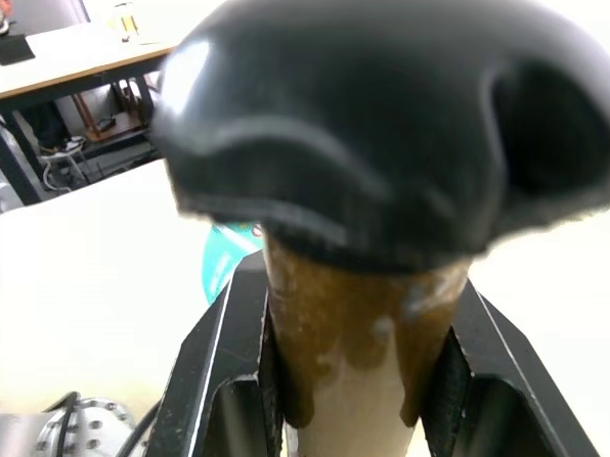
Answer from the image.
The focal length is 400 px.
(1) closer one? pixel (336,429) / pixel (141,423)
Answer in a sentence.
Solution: Pixel (336,429) sits closer.
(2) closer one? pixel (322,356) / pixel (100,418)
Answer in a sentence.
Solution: Pixel (322,356) sits closer.
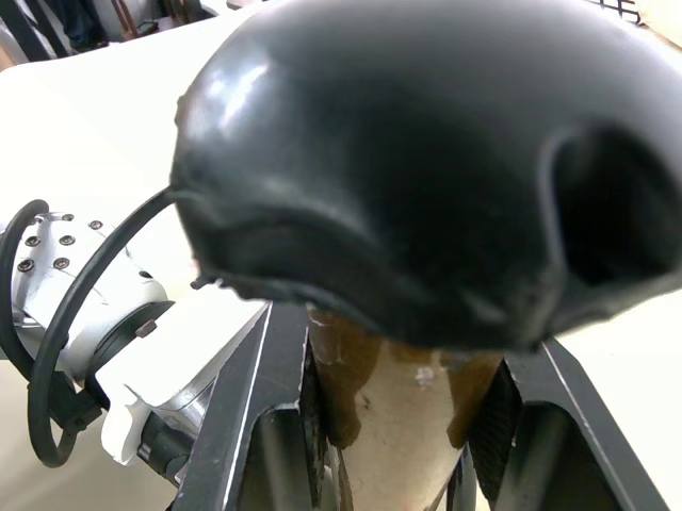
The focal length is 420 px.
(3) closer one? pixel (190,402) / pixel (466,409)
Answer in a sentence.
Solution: Pixel (466,409) sits closer.
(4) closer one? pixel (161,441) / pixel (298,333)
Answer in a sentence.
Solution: Pixel (298,333) sits closer.
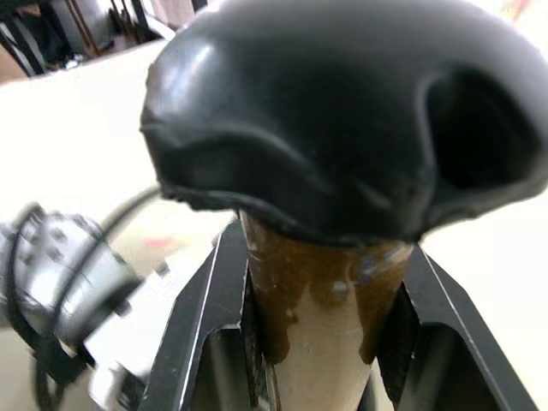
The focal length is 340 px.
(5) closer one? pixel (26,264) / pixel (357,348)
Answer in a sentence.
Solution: Pixel (357,348) sits closer.
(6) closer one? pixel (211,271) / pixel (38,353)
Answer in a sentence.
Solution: Pixel (211,271) sits closer.
